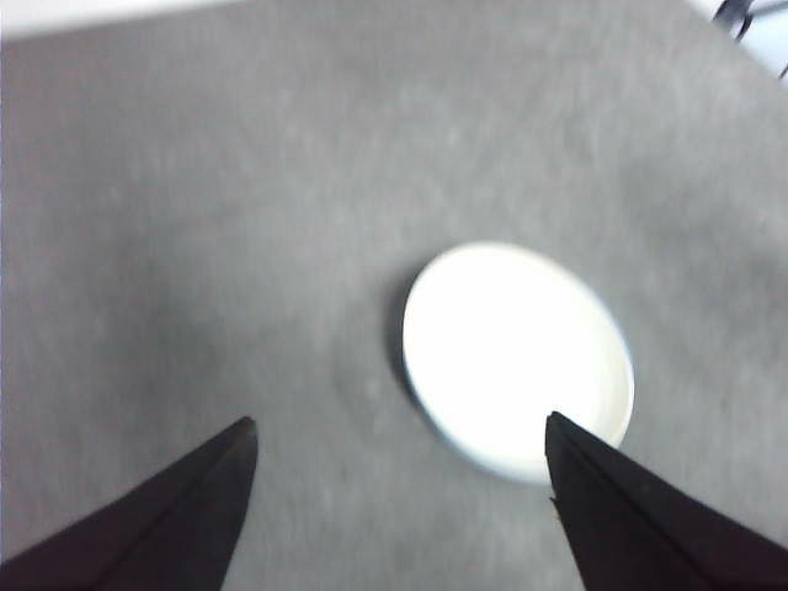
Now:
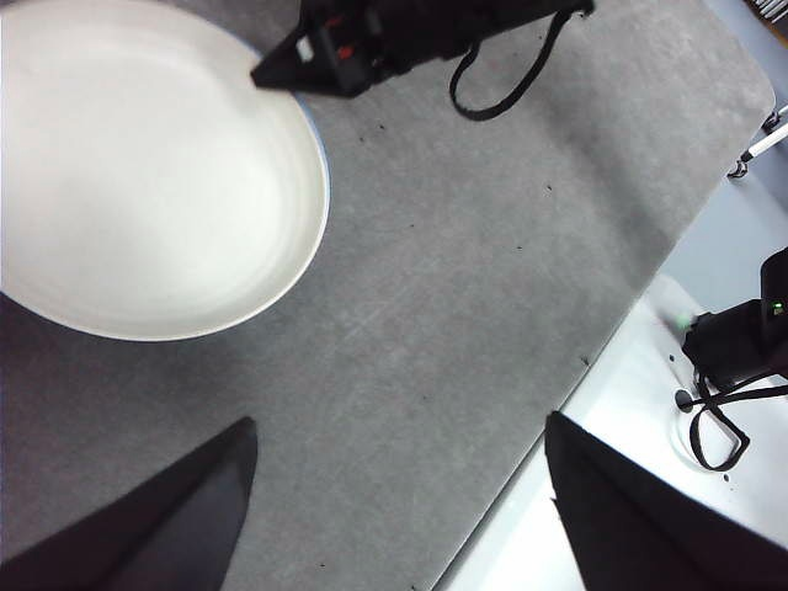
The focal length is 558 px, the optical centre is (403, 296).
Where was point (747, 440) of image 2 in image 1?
out of view
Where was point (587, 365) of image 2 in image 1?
out of view
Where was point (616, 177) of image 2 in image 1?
out of view
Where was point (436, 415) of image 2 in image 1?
out of view
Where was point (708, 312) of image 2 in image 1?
out of view
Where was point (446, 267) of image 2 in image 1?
hidden
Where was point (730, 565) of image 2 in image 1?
on the gripper
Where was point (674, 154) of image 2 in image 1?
out of view
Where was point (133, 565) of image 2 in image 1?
on the gripper
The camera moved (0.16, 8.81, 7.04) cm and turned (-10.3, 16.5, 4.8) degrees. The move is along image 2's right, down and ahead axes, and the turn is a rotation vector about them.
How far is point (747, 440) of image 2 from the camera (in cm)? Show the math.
In image 1: out of view, so can't triangulate
Depth by eye ≈ 50.1 cm
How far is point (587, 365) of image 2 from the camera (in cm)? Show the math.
In image 1: out of view, so can't triangulate
Depth by eye ≈ 45.3 cm
